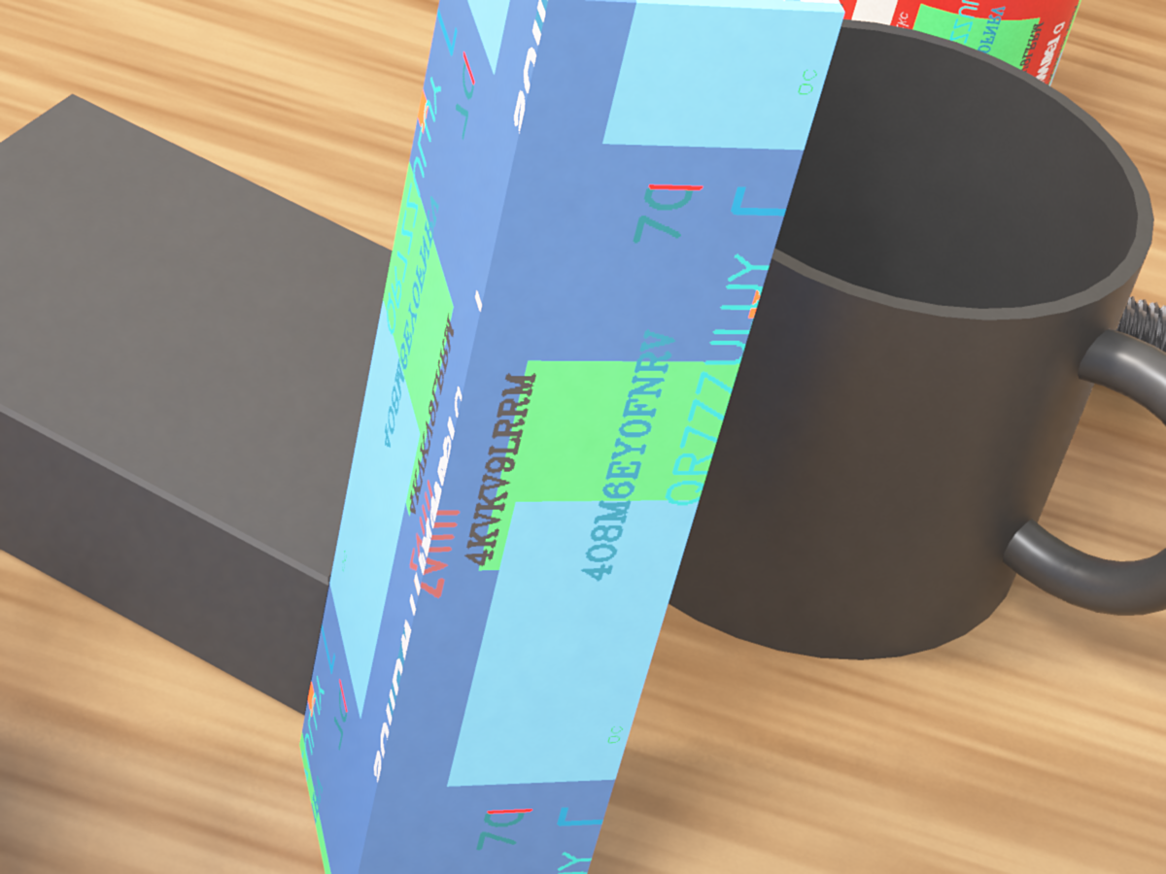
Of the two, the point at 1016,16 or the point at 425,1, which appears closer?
the point at 1016,16

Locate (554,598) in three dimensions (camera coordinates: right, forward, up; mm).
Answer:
(-4, 389, -23)

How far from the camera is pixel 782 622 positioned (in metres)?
0.501

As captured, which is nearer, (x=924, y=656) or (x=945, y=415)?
(x=945, y=415)

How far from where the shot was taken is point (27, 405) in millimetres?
467

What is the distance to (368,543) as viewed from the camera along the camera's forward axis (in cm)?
41.2

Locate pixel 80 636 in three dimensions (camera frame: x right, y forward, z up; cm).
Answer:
(-8.7, 47.3, -3.5)

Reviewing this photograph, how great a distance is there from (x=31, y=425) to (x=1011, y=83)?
0.195 m

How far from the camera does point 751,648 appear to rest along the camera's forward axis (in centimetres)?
50.4

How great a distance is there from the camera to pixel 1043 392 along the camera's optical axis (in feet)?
1.562

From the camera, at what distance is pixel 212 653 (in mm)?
472

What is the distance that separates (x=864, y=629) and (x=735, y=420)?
2.02 inches

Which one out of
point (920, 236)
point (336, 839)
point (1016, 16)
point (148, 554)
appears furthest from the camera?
point (1016, 16)

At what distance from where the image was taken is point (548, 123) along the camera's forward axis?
0.332 m

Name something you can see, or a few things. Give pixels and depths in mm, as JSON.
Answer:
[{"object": "box", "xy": [179, 388], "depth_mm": 478}]

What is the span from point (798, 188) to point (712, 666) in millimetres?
104

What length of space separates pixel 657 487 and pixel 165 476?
0.115m

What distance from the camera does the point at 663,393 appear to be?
0.367 m
